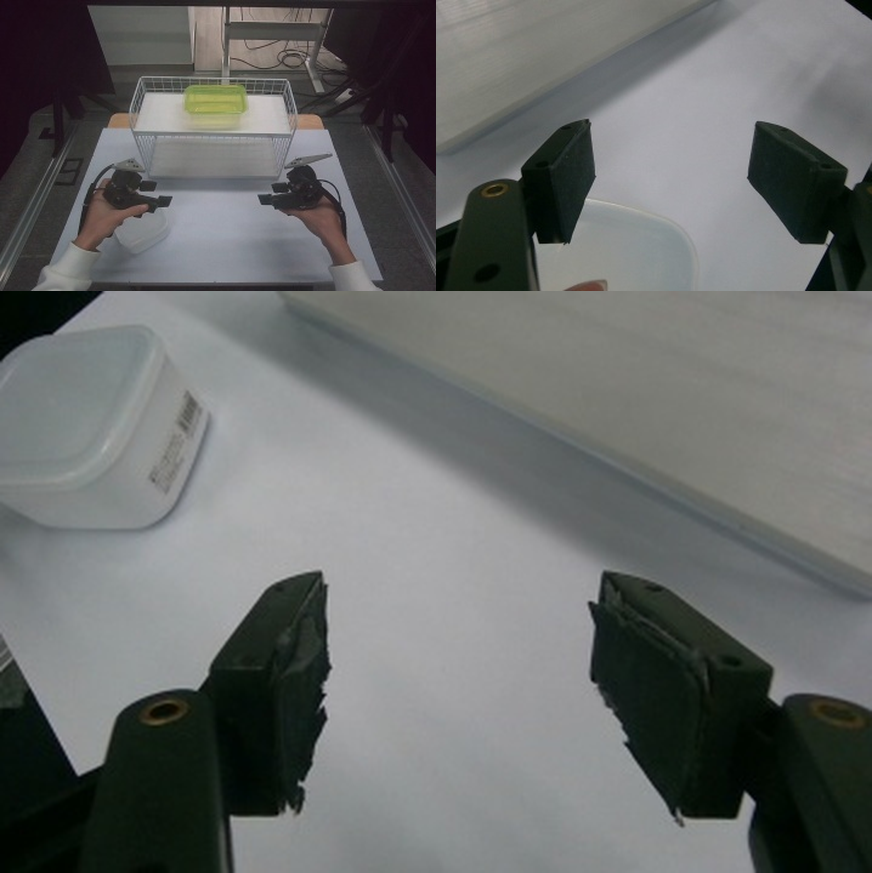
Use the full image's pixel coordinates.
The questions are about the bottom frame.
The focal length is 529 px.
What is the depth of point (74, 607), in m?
0.32
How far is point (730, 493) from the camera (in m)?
0.22
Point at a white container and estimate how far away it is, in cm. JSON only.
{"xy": [85, 425], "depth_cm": 28.2}
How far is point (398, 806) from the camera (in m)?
0.22
